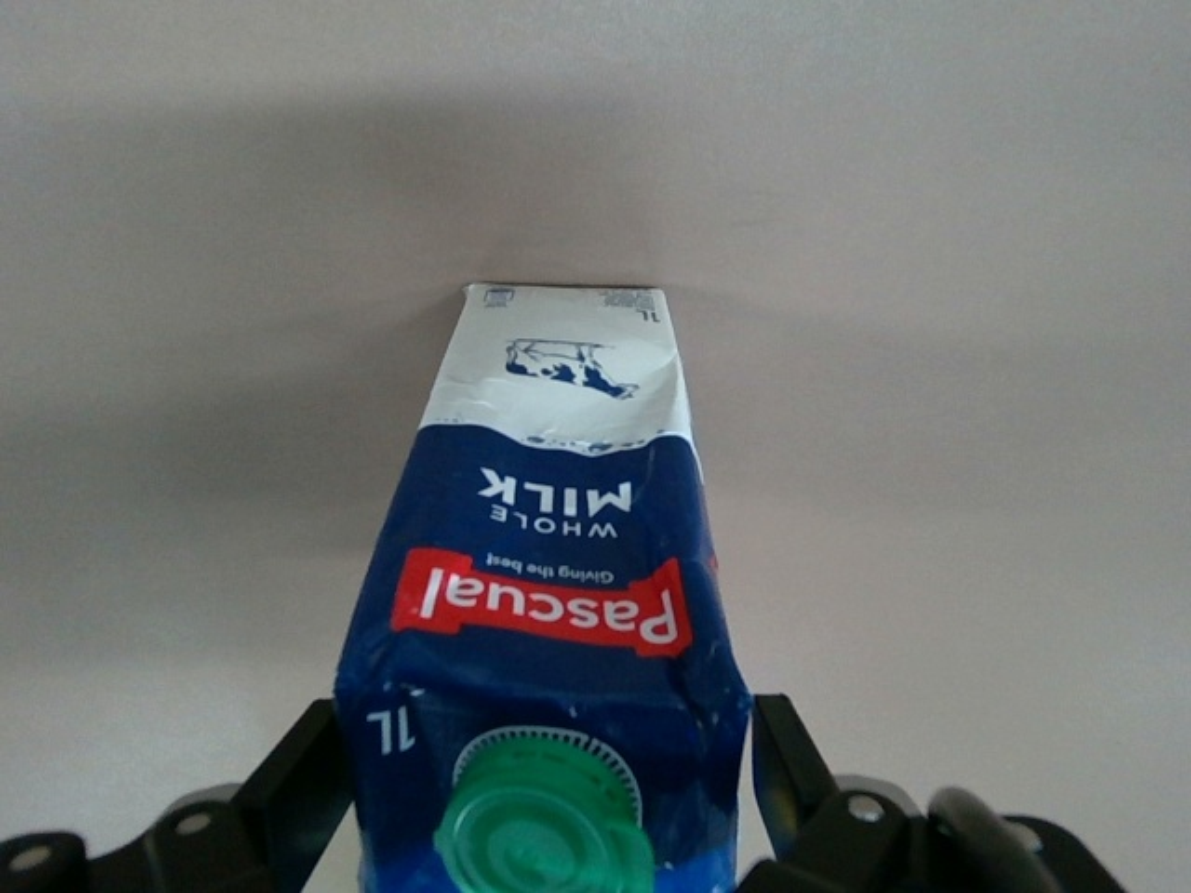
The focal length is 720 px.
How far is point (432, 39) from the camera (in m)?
0.234
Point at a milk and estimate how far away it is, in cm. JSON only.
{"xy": [542, 540], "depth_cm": 15.0}
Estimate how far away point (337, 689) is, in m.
0.120
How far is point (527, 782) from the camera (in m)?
0.109
